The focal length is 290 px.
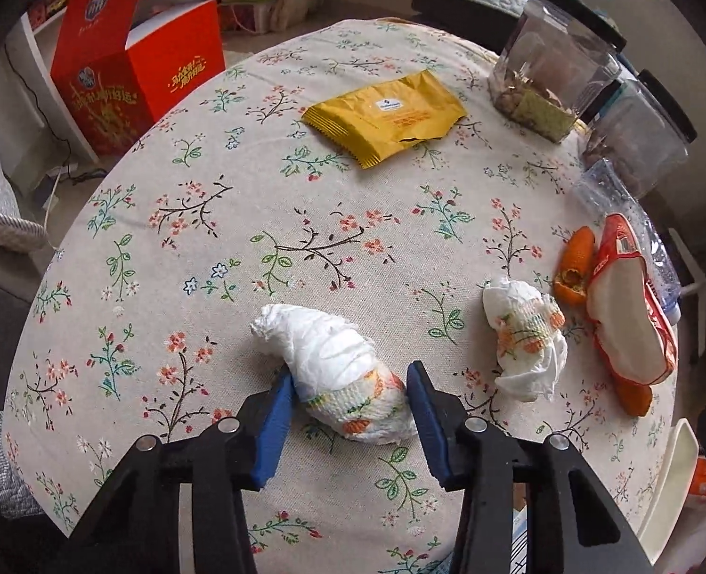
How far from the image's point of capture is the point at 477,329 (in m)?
0.15

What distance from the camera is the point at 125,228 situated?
0.465ft

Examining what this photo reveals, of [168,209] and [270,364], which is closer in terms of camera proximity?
[270,364]

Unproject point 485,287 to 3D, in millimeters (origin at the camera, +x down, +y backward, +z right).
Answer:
(0, -146, 71)

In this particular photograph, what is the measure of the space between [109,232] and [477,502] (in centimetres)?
22.5

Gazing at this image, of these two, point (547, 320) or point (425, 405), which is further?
point (547, 320)

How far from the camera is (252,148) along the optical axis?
0.562 ft

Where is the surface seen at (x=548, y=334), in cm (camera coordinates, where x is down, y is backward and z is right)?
(2.2, -11.5, 9.4)

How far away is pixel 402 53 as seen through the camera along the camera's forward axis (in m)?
0.24

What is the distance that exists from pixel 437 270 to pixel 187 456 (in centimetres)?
14.5

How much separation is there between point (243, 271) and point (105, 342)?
0.311 ft

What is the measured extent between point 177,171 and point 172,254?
0.07 meters

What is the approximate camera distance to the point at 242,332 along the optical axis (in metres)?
0.13

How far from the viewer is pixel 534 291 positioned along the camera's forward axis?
12.7 centimetres

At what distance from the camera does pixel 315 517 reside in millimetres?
105

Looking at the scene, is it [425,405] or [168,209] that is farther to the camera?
[168,209]

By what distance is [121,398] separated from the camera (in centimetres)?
10.9

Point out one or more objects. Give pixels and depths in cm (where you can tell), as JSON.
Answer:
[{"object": "yellow wrapper", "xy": [387, 117], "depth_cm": 18.5}, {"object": "red noodle bag", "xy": [629, 312]}, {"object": "crumpled tissue", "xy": [333, 359], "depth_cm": 10.4}, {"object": "tabletop", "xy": [312, 213], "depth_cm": 15.9}]
